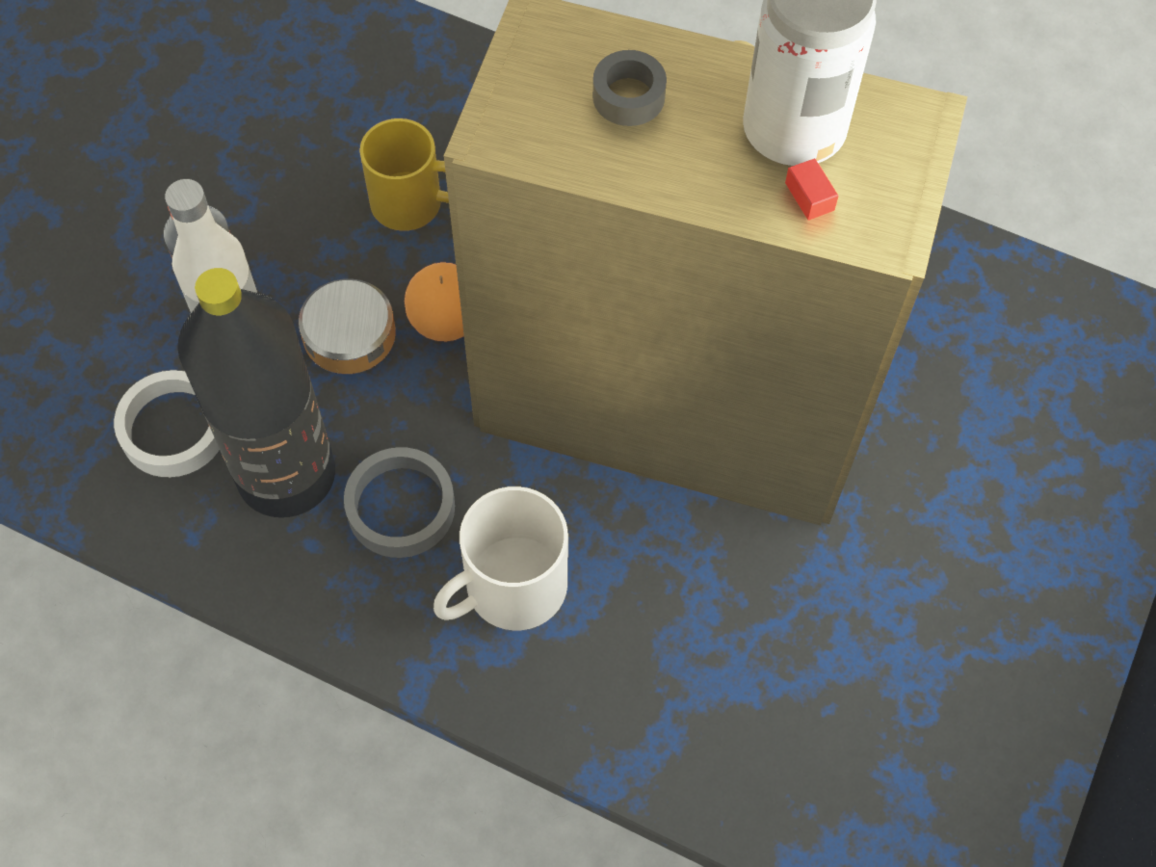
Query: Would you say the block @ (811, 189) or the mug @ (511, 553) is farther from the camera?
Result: The mug
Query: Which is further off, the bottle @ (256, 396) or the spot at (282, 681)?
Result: The spot at (282, 681)
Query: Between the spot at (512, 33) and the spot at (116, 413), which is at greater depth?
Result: The spot at (116, 413)
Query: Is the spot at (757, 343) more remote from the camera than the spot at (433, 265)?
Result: No
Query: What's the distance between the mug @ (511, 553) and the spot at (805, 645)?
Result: 26 centimeters
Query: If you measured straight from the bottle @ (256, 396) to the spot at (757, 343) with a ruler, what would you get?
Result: 37 centimeters
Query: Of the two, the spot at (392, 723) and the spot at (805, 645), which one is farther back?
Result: The spot at (392, 723)
